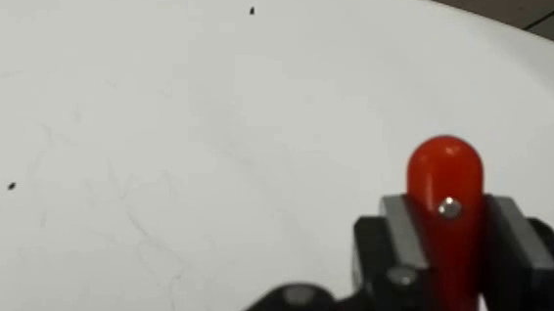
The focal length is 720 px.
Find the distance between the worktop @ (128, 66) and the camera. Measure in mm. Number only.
304
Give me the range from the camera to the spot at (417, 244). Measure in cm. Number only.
14.2
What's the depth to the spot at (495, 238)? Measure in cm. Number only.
14.7
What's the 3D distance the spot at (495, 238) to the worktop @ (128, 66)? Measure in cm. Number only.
19.8
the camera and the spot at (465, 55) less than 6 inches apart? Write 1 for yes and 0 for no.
0
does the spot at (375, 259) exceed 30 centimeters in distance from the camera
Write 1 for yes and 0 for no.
0
